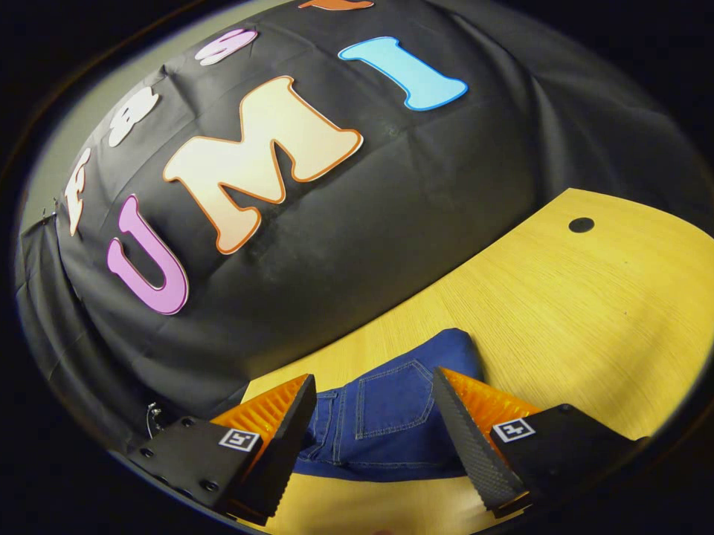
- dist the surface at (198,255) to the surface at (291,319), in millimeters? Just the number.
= 278
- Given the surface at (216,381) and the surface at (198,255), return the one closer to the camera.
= surface at (198,255)
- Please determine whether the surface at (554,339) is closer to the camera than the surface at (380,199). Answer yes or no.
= yes
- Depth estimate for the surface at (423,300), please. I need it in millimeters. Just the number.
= 522
